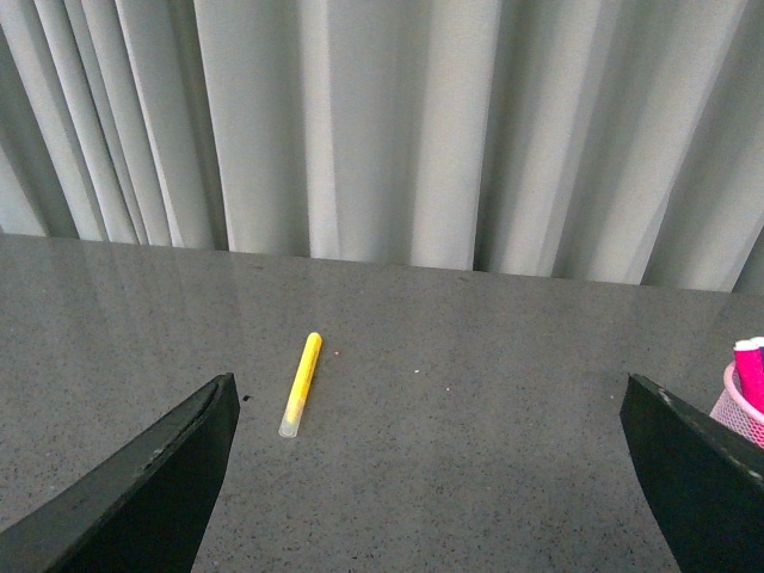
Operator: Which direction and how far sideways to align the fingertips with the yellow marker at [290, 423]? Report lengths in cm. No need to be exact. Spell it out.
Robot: left: nine centimetres
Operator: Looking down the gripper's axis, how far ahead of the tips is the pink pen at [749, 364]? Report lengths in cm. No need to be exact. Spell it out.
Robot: nineteen centimetres
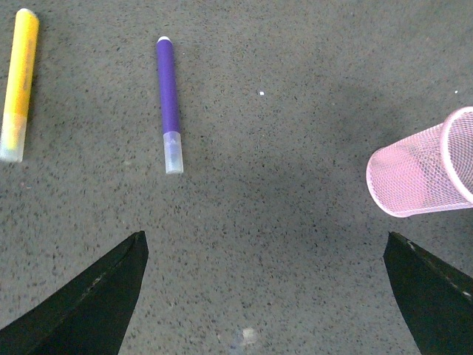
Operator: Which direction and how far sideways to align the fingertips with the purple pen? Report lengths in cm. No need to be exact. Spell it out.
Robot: left: seven centimetres
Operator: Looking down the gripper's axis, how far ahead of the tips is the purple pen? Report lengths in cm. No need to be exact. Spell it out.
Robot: eighteen centimetres
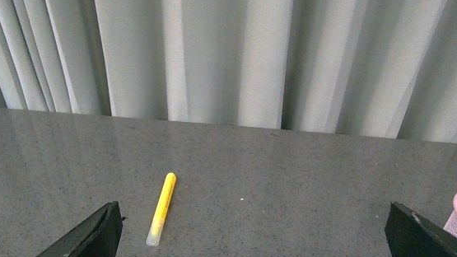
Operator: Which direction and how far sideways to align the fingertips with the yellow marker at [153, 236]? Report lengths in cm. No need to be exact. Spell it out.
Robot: left: nine centimetres
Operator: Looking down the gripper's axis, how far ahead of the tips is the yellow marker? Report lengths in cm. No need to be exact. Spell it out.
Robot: twenty-two centimetres
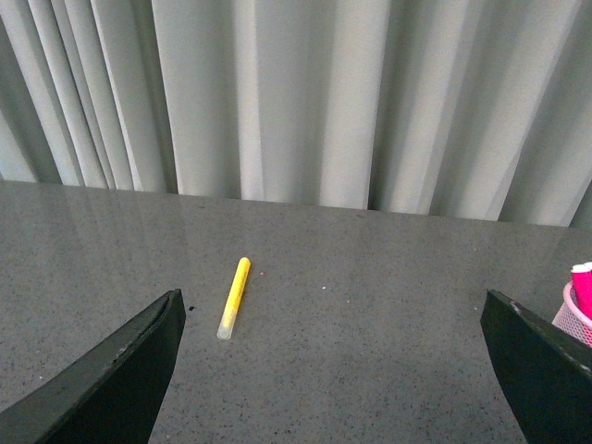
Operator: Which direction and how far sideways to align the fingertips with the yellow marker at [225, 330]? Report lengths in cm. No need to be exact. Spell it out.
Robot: left: nine centimetres
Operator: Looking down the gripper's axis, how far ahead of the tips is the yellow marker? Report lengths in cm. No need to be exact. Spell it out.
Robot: twenty-two centimetres
